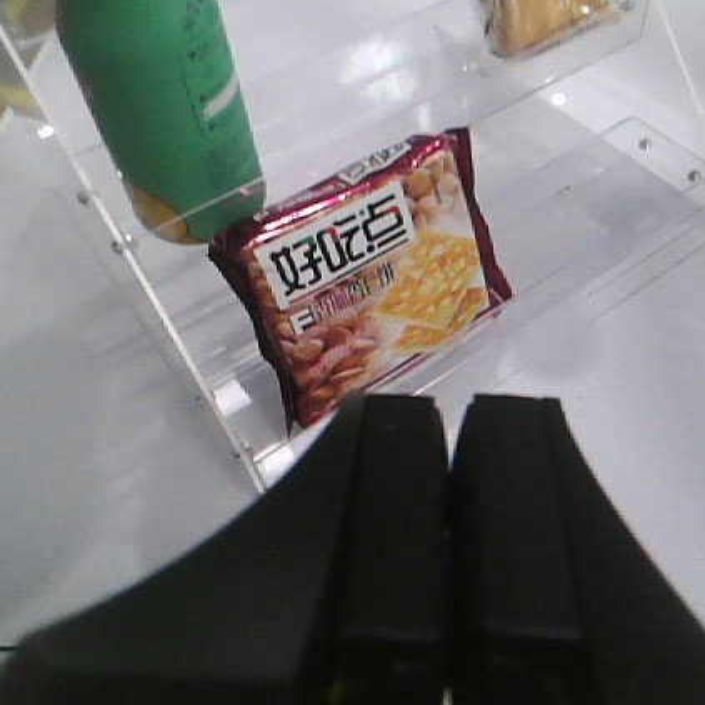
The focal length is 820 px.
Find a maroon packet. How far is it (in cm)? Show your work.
Location: (362, 275)
Edges: (255, 332), (482, 216)
Span in pixels = √((482 − 255)² + (332 − 216)²) = 255 px
Physical span ≈ 13.6 cm
Distance = focal length × physical span / span in pixels = 820 × 13.6 / 255 = 43.7 cm
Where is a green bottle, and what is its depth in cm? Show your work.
Location: (140, 25)
Edges: (84, 92), (223, 32)
Span in pixels = √((223 − 84)² + (92 − 32)²) = 151 px
Physical span ≈ 6.4 cm
Distance = focal length × physical span / span in pixels = 820 × 6.4 / 151 = 34.8 cm
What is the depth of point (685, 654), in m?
0.069
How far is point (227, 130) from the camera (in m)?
0.376
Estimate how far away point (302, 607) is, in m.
0.068
